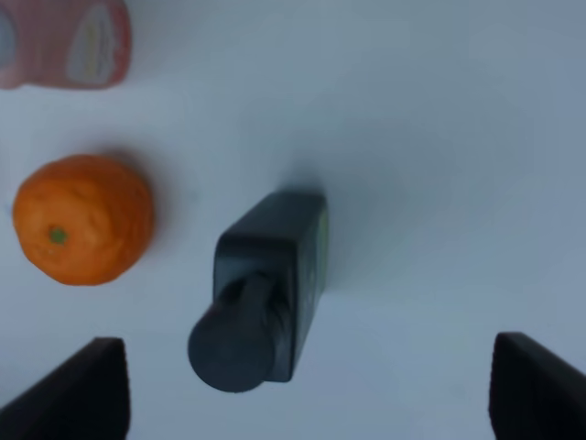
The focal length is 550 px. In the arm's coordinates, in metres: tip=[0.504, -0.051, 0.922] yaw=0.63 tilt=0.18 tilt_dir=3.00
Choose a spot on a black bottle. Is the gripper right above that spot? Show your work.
Black bottle: at (261, 293)
Going straight down, the gripper lands at: (343, 184)
Offset right in the picture ≈ -0.025 m
Offset up in the picture ≈ -0.015 m
Picture right, in the arm's axes = (cos(yaw), sin(yaw)) = (cos(0.63), sin(0.63)) = (0.808, 0.589)
Picture up, in the arm's axes = (-sin(yaw), cos(yaw)) = (-0.589, 0.808)
Move = offset right · picture right + offset up · picture up = -0.025 · (0.808, 0.589) + (-0.015) · (-0.589, 0.808) = (-0.011, -0.027) m
Goal = tip + move = (0.504, -0.051) + (-0.011, -0.027) = (0.493, -0.078) m
Distance to move = √((-0.011)² + (-0.027)²) = 0.029 m
Lined up (within 0.02 m)? 0.029 ≥ 0.02, so no
